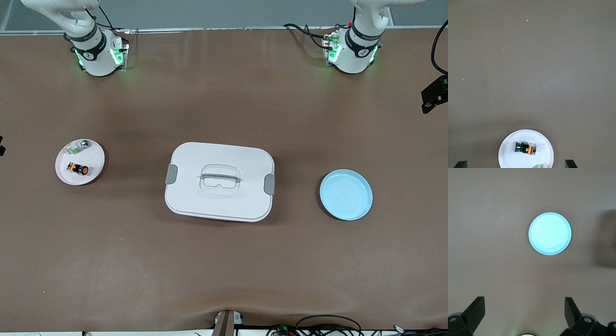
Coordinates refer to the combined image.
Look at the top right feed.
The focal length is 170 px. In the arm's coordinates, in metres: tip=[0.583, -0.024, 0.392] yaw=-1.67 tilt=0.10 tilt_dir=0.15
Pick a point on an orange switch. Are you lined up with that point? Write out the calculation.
Orange switch: pixel (526, 148)
Spot straight below the gripper: (526, 119)
Error right in the image: about 0.001 m
Error up in the image: about -0.089 m
Image right, in the arm's axes = (cos(yaw), sin(yaw)) = (cos(-1.67), sin(-1.67)) = (-0.099, -0.995)
Image up, in the arm's axes = (-sin(yaw), cos(yaw)) = (0.995, -0.099)
Move = error right * image right + error up * image up = 0.001 * (-0.099, -0.995) + (-0.089) * (0.995, -0.099) = (-0.089, 0.008) m
New position = tip + move = (0.583, -0.024) + (-0.089, 0.008) = (0.494, -0.016) m
Distance to move = sqrt((-0.089)^2 + 0.008^2) = 0.089 m
Lined up (within 0.02 m)? 0.089 >= 0.02, so no
